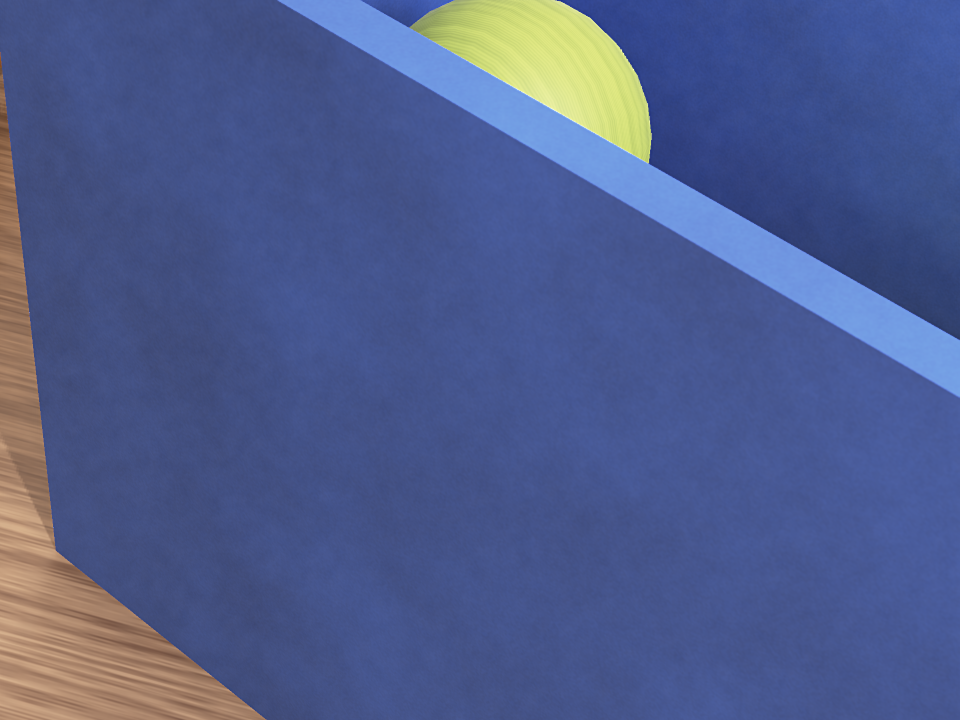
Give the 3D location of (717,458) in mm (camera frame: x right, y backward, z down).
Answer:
(40, -319, 17)

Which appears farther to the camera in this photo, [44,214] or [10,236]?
[10,236]

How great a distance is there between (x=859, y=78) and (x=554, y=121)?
207 millimetres

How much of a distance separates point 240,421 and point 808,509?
152 millimetres

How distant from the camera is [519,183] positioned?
0.32 meters

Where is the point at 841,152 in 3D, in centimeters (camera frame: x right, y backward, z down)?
(9.8, -51.7, -5.7)

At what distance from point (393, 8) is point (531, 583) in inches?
7.26

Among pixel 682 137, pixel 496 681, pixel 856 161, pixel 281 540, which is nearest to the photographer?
pixel 496 681

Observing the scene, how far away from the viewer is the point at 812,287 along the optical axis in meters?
0.29

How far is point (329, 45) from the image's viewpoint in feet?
1.09

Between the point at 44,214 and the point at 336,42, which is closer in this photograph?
the point at 336,42

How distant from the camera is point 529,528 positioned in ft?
1.20

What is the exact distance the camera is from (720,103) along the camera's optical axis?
1.760ft

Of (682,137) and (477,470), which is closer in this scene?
(477,470)

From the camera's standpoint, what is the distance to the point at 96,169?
0.40 meters

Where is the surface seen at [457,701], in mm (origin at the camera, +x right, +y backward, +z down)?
(-5, -419, 75)

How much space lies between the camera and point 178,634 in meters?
0.50

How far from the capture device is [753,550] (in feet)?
1.07

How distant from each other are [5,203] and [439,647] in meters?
0.28

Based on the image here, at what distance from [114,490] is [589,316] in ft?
0.64

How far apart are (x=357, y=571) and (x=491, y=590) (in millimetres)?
43

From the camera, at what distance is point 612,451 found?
0.34 m

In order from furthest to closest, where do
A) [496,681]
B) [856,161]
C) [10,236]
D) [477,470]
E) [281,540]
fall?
[10,236] > [856,161] > [281,540] > [496,681] > [477,470]
